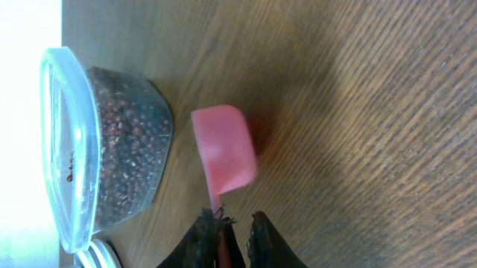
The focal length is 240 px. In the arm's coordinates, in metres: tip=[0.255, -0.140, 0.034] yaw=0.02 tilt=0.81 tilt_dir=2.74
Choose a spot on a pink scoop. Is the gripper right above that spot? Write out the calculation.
Pink scoop: at (239, 164)
Spot straight below the gripper: (297, 191)
Offset right in the picture ≈ -0.021 m
Offset up in the picture ≈ 0.015 m
Picture right, in the arm's axes = (cos(yaw), sin(yaw)) = (cos(0.02), sin(0.02)) = (1.000, 0.020)
Picture up, in the arm's axes = (-sin(yaw), cos(yaw)) = (-0.020, 1.000)
Move = offset right · picture right + offset up · picture up = -0.021 · (1.000, 0.020) + 0.015 · (-0.020, 1.000) = (-0.021, 0.015) m
New position = tip + move = (0.255, -0.140) + (-0.021, 0.015) = (0.234, -0.125) m
Length of the move = √((-0.021)² + 0.015²) = 0.026 m
Lined up (within 0.02 m)? 0.026 ≥ 0.02, so no
